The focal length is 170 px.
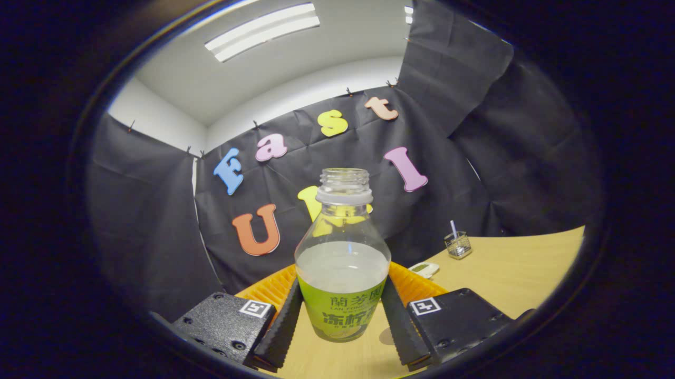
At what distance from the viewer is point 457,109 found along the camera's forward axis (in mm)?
724

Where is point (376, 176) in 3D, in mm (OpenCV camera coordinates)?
(177, -100, 860)

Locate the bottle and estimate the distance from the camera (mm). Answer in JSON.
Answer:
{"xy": [343, 263], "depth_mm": 89}

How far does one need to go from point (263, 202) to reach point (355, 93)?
110.2 centimetres

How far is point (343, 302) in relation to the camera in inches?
3.45

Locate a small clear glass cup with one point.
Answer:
(457, 244)

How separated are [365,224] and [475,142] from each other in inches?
41.86

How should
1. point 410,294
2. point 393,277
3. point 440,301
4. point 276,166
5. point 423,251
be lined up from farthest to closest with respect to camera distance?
point 276,166, point 423,251, point 393,277, point 410,294, point 440,301

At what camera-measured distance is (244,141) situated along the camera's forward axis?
0.995m

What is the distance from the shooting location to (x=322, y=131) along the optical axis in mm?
968

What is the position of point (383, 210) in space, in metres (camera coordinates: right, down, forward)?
(0.193, 0.094, 0.787)

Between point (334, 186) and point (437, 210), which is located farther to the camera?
point (437, 210)

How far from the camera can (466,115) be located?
0.679 m

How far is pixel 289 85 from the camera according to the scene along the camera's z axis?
3.763 ft

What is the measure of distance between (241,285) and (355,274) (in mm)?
909

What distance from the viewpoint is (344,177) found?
9.3 centimetres

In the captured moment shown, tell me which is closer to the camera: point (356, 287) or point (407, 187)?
point (356, 287)

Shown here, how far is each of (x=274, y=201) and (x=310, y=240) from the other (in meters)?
0.807

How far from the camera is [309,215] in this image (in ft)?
2.637

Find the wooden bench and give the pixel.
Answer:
(506, 274)
